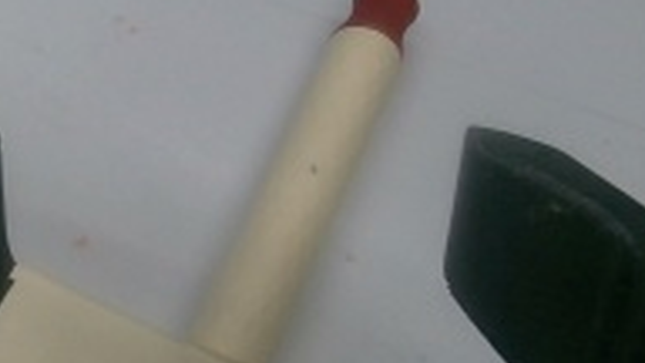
1. Compute the depth of the surface at [616, 48] in camera coordinates. I need it in mm. Return JSON.
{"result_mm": 286}
2. Can you tell if the surface at [351, 354] is more than 150 mm away from the camera? Return JSON.
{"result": true}
3. In three-dimensional space, how far apart are the surface at [428, 243] and the surface at [65, 300], in mm? Return JSON.
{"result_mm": 106}
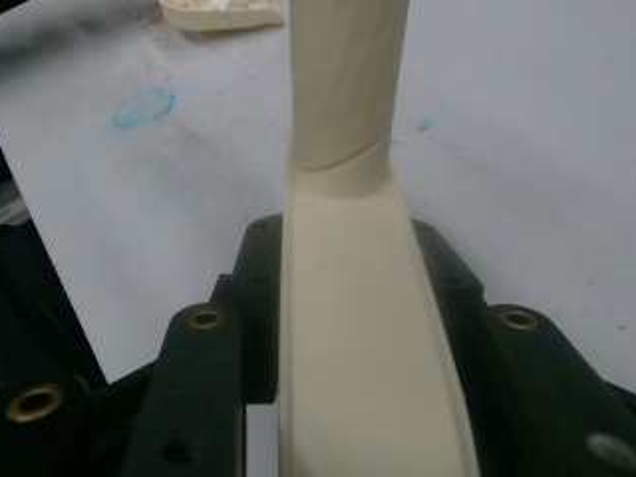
4. Compute the depth of the surface at [338, 410] in camera coordinates. I need it in mm. Return JSON.
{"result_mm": 64}
5. Can you tell if the surface at [458, 169] is more than 300 mm away from the camera? Return JSON.
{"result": false}
6. In three-dimensional space, how far apart are the surface at [633, 380] and the surface at [458, 169], in mm? Return JSON.
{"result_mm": 127}
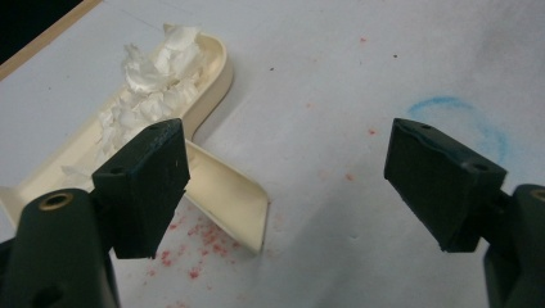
7. Compute the depth of the surface at [174, 262] in camera coordinates. I need it in mm. Return JSON.
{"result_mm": 148}
8. Can you tell if the surface at [84, 144] is more than 130 mm away from the camera? Return JSON.
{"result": true}
9. In three-dimensional space, how far apart are the surface at [438, 108] and the surface at [84, 144], in mm? Return JSON.
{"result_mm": 242}
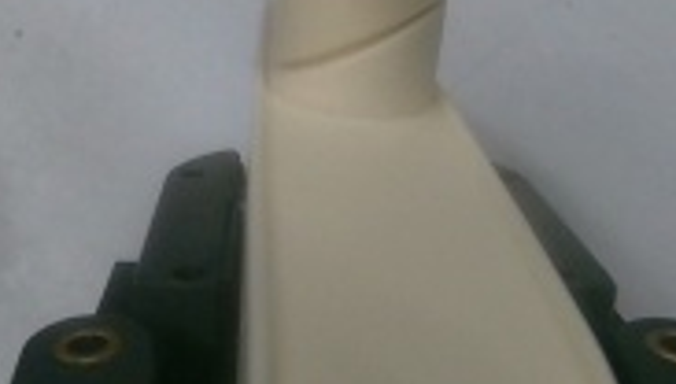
10. Compute the depth of the surface at [482, 241] in camera coordinates. I need it in mm. Return JSON.
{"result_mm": 87}
11. Can you tell if the surface at [626, 171] is more than 330 mm away from the camera? Return JSON.
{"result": false}
12. In three-dimensional space, how far apart are the surface at [574, 315] and the surface at [156, 293], in mm? Return JSON.
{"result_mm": 41}
